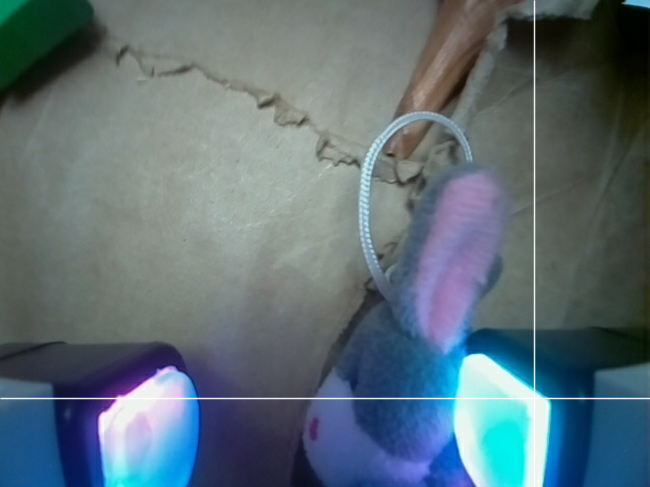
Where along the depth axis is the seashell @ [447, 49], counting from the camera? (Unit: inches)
about 3.2 inches
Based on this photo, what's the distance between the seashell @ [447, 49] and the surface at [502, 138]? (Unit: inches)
about 1.1 inches
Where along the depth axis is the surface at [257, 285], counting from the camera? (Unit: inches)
about 3.1 inches
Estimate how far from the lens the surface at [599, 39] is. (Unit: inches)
about 3.6 inches
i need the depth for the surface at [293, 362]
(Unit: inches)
about 3.1 inches
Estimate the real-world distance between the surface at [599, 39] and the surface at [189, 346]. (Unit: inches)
about 5.6 inches
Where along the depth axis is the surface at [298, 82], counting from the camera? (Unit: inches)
about 3.3 inches
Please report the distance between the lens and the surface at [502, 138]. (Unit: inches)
about 3.5 inches
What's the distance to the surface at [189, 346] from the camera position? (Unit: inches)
about 3.0 inches
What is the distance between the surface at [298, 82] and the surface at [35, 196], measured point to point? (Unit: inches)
about 2.7 inches
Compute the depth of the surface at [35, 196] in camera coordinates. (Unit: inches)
about 2.9 inches
